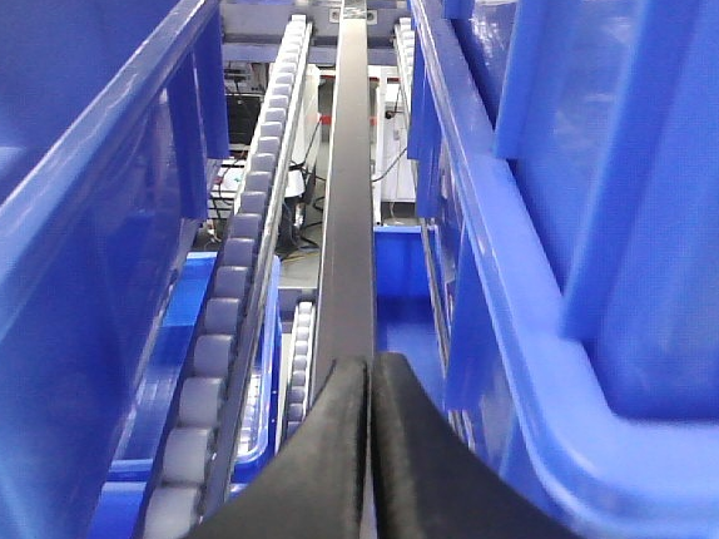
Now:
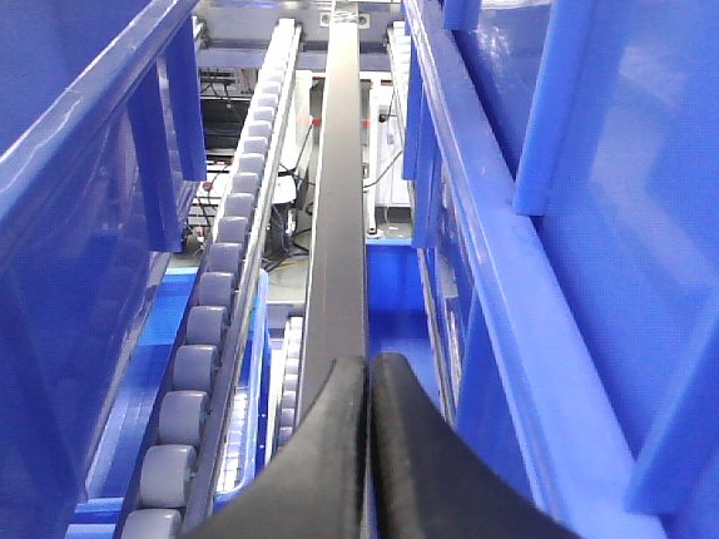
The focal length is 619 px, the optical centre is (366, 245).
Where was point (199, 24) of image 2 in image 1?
[220, 19]
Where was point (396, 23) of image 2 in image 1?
[402, 19]
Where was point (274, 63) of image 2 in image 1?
[287, 57]
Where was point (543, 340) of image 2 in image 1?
[511, 243]
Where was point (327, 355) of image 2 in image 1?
[340, 308]
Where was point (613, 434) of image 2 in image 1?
[555, 295]
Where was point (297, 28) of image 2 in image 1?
[308, 24]
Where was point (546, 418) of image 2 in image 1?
[508, 287]
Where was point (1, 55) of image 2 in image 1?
[45, 46]
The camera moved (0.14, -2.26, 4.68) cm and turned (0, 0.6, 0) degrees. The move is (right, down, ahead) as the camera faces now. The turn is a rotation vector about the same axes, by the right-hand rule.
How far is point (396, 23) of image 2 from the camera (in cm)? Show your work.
Match in image 1: (402, 19)
Lens distortion: small
With the camera's turn undone = (402, 19) rotated by (0, -0.6, 0) degrees = (395, 19)
Disparity in y = 19 - 23 = -4 px, too small to triangulate
Estimated depth ≈ 94.2 cm
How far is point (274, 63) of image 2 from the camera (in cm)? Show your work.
Match in image 1: (287, 57)
Lens distortion: small
With the camera's turn undone = (287, 57) rotated by (0, -0.6, 0) degrees = (280, 57)
Disparity in x = 280 - 274 = 6 px, too small to triangulate
Estimated depth ≈ 73.0 cm
